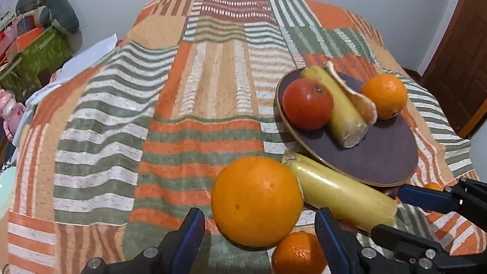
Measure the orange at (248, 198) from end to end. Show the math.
Physical size ≈ 6.1 cm
Edges: (213, 185), (298, 217)
Size in pixels = √((298 - 213)² + (217 - 185)²) = 91 px
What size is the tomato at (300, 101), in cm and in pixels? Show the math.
Physical size ≈ 4.9 cm
Edges: (282, 96), (331, 112)
Size in pixels = √((331 - 282)² + (112 - 96)²) = 52 px
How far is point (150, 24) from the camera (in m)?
0.302
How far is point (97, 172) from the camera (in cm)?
14.5
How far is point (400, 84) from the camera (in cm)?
21.4
